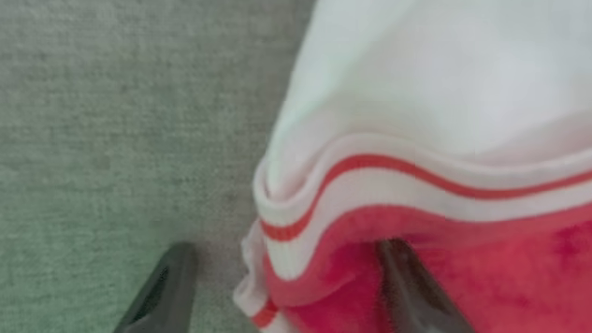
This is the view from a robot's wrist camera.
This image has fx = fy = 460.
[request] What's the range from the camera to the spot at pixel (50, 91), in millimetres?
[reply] 82
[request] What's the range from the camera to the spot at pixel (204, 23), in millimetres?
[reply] 82
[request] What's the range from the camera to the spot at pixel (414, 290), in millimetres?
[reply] 82
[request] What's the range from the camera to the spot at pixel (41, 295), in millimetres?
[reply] 86
